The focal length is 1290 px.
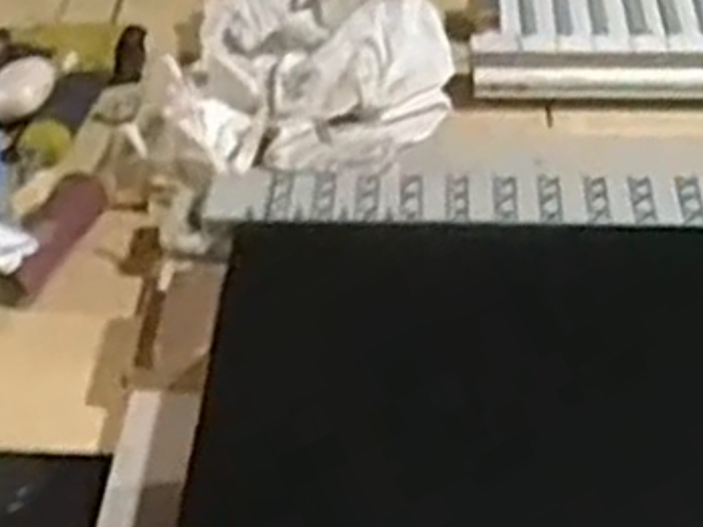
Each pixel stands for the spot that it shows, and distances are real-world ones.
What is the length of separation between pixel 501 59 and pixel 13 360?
45.5cm

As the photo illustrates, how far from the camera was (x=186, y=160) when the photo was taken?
3.007ft

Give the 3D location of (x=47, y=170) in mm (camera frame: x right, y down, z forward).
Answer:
(-235, -72, 998)

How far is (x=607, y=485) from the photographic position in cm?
75.0

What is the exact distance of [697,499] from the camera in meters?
0.72

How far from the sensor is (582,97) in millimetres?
1048

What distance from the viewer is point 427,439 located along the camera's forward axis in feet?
2.63

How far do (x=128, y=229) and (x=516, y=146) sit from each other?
297 mm

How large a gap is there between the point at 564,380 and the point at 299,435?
174 millimetres

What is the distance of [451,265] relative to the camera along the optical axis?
0.81 meters

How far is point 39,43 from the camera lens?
43.47 inches

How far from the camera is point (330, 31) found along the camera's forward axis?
3.403 ft

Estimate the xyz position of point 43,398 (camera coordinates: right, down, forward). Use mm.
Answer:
(-199, 88, 829)

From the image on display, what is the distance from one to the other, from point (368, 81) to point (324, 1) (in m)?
0.13

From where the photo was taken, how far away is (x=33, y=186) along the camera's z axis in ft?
3.18

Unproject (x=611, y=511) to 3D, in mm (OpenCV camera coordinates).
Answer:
(151, 145, 749)
